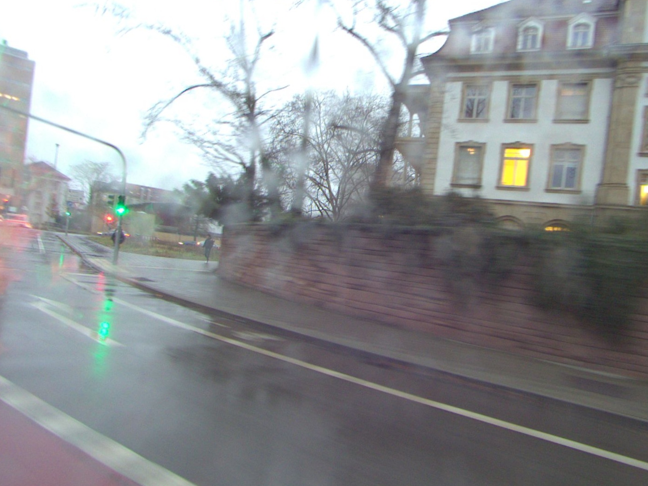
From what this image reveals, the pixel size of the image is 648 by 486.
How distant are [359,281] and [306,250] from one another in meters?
2.40

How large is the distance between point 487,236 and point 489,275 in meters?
0.82

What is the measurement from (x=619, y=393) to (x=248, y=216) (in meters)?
17.2

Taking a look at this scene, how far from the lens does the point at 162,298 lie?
13.1 metres

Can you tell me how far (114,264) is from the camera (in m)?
21.6

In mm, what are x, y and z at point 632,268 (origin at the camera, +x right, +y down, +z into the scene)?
(5567, 451, 7998)

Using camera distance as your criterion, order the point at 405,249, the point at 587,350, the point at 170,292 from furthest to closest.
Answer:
the point at 170,292 > the point at 405,249 > the point at 587,350

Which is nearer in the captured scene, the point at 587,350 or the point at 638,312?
the point at 638,312

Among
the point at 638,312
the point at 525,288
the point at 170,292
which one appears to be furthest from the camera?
the point at 170,292

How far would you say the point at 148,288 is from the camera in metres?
14.1

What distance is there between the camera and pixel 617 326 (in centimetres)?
805

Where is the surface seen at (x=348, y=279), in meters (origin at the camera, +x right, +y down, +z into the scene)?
(0.68, 0.96, 12.52)

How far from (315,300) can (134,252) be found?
23.1 m

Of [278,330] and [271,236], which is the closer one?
[278,330]

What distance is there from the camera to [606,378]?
7841mm

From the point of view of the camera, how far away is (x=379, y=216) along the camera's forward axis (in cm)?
1247

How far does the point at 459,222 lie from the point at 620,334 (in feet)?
13.8

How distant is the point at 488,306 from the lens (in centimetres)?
975

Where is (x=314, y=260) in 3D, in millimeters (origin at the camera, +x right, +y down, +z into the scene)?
(-278, 518, 13748)

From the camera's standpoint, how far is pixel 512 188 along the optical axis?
29.6m

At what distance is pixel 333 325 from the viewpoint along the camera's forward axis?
34.5 feet

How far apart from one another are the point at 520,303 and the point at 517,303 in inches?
2.5
